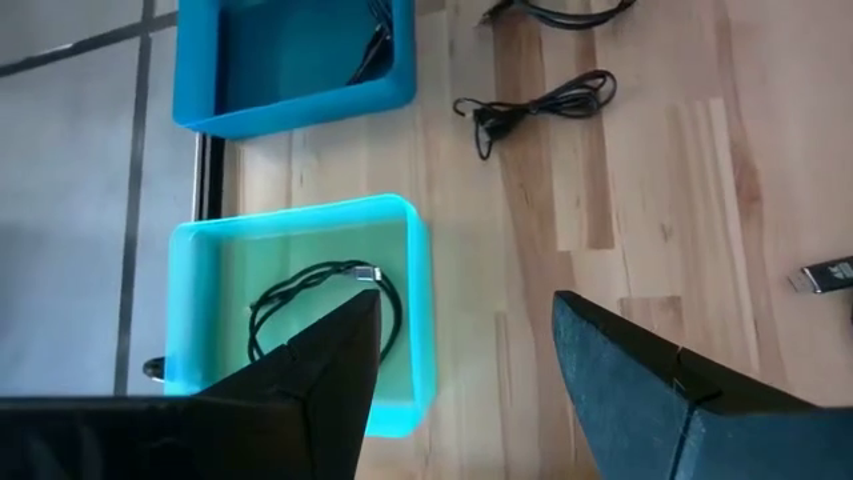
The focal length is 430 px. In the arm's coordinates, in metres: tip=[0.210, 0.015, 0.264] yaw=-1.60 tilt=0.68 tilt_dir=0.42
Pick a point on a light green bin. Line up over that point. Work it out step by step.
Light green bin: at (300, 307)
Going straight down, the gripper lands at: (550, 343)
Offset right in the picture ≈ -0.238 m
Offset up in the picture ≈ 0.038 m
Picture right, in the arm's axes = (cos(yaw), sin(yaw)) = (cos(-1.60), sin(-1.60)) = (-0.029, -1.000)
Picture up, in the arm's axes = (-sin(yaw), cos(yaw)) = (1.000, -0.029)
Move = offset right × picture right + offset up × picture up = -0.238 × (-0.029, -1.000) + 0.038 × (1.000, -0.029) = (0.045, 0.237) m
Target = tip + move = (0.210, 0.015) + (0.045, 0.237) = (0.255, 0.252) m
Distance to move = √(0.045² + 0.237²) = 0.241 m
Lined up to begin with (within 0.02 m)? 0.241 ≥ 0.02, so no
